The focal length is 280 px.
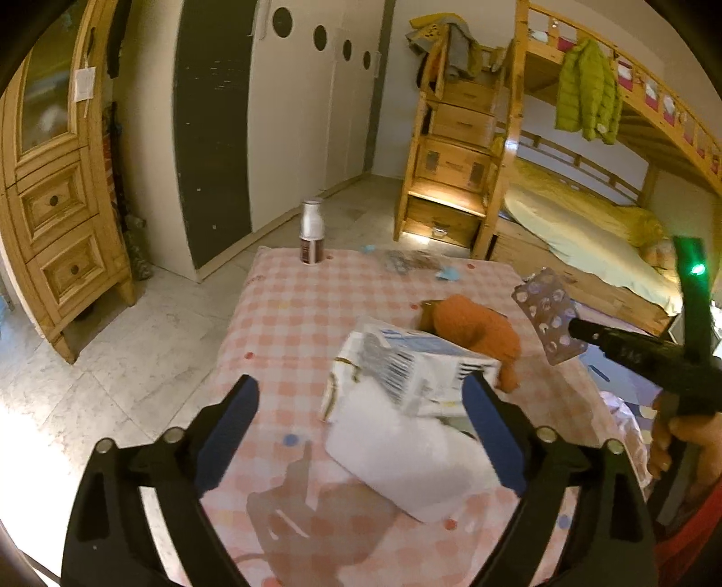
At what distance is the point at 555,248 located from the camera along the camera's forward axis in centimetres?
109.7

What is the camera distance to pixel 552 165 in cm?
189.9

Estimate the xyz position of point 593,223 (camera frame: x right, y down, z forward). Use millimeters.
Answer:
(1747, -612, 1470)

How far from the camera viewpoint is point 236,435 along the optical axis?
8.2 centimetres

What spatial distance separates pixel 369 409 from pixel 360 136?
93.23 inches

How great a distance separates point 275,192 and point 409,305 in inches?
47.87

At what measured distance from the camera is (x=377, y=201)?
76.57 inches

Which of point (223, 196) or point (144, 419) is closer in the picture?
point (144, 419)

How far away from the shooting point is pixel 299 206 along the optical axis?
1586mm

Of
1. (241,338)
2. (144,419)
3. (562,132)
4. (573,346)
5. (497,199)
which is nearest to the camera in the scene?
(573,346)

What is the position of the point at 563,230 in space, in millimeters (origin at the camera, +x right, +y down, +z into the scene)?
(991, -364, 1052)

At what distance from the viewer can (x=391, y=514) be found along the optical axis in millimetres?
159

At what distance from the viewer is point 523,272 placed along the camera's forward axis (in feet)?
4.133

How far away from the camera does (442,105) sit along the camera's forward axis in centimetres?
148.1

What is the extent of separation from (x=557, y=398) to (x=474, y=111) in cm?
192.6

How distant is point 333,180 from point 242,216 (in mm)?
975

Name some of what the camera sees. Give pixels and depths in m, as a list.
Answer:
- small upright bottle (312, 233): 0.371 m
- printed carton (406, 370): 0.153 m
